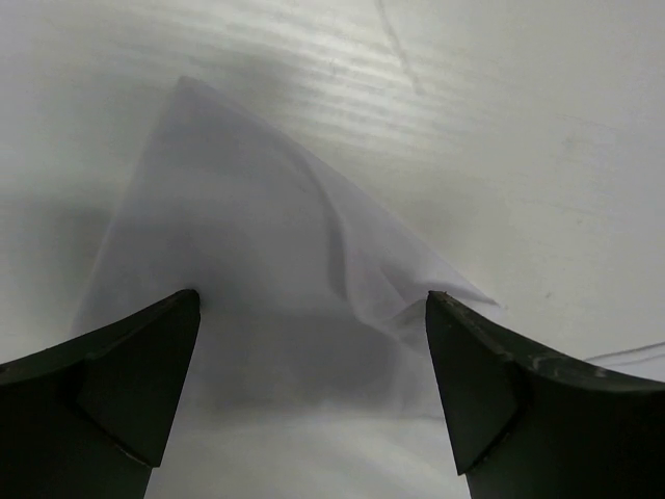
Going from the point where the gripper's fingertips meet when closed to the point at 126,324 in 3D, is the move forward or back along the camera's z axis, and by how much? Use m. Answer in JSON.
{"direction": "back", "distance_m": 0.043}

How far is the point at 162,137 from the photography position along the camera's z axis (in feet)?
0.421

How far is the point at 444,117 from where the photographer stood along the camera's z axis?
0.142 metres

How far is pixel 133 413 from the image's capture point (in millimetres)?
102

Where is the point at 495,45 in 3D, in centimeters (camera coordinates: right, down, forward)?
(5.7, -7.0, 13.6)

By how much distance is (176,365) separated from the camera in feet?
0.423

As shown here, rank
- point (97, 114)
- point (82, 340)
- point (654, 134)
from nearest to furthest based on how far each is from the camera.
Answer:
point (82, 340), point (97, 114), point (654, 134)

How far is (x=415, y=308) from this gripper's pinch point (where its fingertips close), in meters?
0.045

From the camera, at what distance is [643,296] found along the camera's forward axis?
0.188 meters

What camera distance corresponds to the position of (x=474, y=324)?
10.6 cm

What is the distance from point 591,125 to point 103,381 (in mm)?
180

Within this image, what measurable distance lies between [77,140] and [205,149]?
38 millimetres

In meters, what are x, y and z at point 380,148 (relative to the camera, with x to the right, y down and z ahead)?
(0.020, -0.037, 0.142)

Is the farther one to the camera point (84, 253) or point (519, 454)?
point (84, 253)

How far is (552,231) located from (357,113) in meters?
0.095

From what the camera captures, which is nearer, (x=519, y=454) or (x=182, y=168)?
(x=519, y=454)

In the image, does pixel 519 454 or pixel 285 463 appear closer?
pixel 519 454

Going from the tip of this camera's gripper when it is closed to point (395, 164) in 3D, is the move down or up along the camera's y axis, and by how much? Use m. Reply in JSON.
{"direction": "up", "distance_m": 0.048}

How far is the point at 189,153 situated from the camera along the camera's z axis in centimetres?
13.1

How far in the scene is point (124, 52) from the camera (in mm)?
118

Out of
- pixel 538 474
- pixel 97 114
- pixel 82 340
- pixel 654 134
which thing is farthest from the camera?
pixel 654 134

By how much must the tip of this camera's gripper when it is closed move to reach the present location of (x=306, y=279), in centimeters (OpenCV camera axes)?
(-0.2, -0.7, 0.3)

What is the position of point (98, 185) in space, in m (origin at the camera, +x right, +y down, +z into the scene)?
(-0.073, -0.022, 0.130)

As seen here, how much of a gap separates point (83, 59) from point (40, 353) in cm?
8.4

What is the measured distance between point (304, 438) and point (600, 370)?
0.136 m

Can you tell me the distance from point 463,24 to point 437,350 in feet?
0.351

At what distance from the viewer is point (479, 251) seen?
164 millimetres
